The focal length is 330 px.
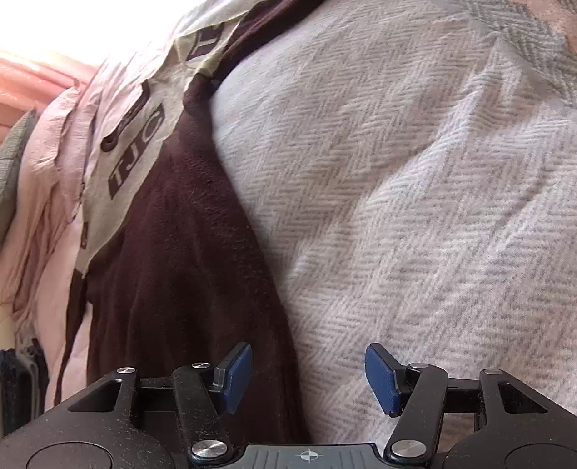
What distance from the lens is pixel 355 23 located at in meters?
0.228

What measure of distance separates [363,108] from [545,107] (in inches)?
4.41

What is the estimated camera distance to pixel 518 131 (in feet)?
0.453

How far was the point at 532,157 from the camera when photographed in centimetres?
12.9

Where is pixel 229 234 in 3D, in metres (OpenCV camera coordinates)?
(-0.041, 0.000, 0.234)

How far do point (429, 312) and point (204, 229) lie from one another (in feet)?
0.570

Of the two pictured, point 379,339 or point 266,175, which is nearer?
point 379,339

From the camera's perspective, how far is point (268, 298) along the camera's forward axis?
0.652 ft

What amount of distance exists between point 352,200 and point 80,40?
1.883 m

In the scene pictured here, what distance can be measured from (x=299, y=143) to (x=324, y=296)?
106 millimetres

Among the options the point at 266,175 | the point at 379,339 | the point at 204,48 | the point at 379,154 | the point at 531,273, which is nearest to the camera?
the point at 531,273

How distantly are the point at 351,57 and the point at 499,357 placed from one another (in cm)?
21.3

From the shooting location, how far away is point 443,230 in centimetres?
15.1

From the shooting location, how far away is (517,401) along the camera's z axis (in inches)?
2.62

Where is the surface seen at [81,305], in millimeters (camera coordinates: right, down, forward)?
(-368, 115, 508)

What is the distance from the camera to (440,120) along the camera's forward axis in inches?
6.63

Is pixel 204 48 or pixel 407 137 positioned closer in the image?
pixel 407 137

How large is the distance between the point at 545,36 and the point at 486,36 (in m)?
0.041

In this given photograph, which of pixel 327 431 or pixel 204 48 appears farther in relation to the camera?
pixel 204 48

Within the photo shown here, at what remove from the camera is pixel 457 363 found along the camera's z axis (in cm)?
12.5

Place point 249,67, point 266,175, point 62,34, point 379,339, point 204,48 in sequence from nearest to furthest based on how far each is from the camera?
point 379,339 → point 266,175 → point 249,67 → point 204,48 → point 62,34

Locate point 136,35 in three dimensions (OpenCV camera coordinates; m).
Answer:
(-0.459, -0.614, 0.823)

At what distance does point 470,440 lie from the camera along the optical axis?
5.1cm
